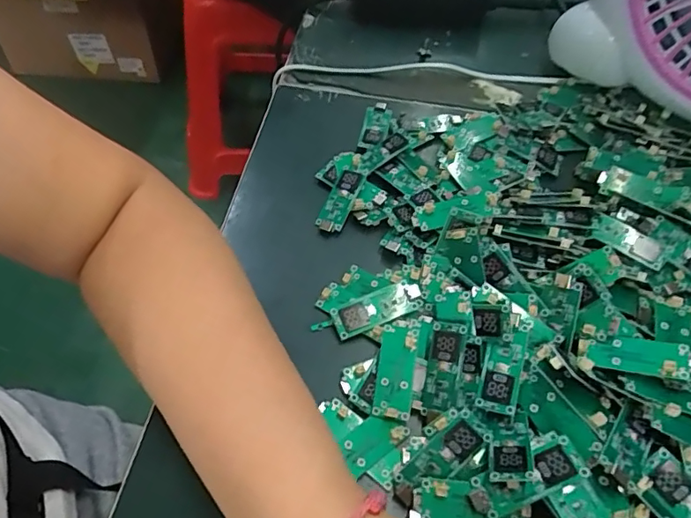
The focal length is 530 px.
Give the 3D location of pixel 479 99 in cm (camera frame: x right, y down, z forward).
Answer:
(10.5, -12.5, 42.3)

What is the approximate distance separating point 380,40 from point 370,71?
51 mm

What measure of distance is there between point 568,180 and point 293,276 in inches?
7.97

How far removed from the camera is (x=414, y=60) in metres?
0.443

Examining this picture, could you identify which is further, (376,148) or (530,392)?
(376,148)

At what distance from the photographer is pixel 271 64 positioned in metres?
1.388

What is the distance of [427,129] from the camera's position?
0.393 metres

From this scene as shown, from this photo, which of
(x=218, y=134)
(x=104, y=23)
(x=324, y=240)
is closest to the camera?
(x=324, y=240)

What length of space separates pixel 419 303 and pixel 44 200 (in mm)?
197

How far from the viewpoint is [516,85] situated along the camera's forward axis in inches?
17.07

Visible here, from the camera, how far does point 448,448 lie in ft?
0.829

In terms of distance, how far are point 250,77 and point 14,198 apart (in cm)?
148.1

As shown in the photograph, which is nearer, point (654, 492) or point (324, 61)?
point (654, 492)

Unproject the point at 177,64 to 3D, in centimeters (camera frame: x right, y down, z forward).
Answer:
(-47.2, -54.5, 145.1)

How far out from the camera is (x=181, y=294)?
237mm

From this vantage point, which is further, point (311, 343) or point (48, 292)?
point (48, 292)

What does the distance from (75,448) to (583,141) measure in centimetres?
43.2

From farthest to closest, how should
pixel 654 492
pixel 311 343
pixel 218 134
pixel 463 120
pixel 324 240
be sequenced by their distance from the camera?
pixel 218 134 → pixel 463 120 → pixel 324 240 → pixel 311 343 → pixel 654 492

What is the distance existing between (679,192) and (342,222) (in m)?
0.208

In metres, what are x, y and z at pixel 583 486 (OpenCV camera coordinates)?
(0.103, 0.099, 0.238)

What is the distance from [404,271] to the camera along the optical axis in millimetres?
316

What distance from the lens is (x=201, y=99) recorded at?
3.746 feet

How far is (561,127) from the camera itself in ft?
1.303
